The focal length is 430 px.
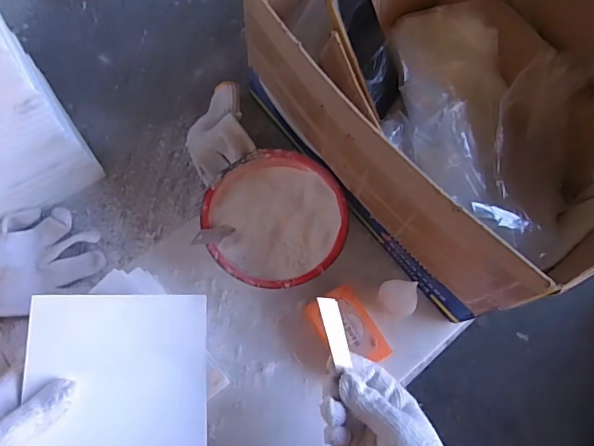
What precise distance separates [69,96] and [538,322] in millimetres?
1290

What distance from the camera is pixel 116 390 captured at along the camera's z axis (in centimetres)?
38.5

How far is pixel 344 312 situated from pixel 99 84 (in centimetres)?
47.1

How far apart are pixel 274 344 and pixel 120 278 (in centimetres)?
18.7

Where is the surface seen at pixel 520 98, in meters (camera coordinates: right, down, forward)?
(0.259, -0.144, 0.503)

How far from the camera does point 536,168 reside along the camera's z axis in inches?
20.06

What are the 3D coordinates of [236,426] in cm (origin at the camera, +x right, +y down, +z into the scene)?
(-6.6, 22.1, 46.9)

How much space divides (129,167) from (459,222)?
0.430 metres

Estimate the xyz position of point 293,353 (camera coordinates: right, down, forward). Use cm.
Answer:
(-0.5, 14.9, 49.4)

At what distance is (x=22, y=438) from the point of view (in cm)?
31.7

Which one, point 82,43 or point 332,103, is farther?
point 82,43

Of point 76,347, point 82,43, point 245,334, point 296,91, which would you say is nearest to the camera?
point 76,347

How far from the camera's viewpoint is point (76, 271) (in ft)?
1.697

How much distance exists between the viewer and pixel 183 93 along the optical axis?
2.037 feet

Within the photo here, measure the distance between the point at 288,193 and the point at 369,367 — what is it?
0.226 metres

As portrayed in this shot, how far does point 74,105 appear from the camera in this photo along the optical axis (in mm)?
606

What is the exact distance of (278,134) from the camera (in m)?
0.601

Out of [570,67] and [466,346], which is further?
[466,346]

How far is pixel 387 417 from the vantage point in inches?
14.04

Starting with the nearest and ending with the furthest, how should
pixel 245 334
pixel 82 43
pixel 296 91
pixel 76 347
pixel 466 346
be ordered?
pixel 76 347 → pixel 296 91 → pixel 245 334 → pixel 82 43 → pixel 466 346

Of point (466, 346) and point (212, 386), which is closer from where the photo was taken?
point (212, 386)

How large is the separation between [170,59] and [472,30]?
1.379 feet

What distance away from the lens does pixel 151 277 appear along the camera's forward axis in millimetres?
501
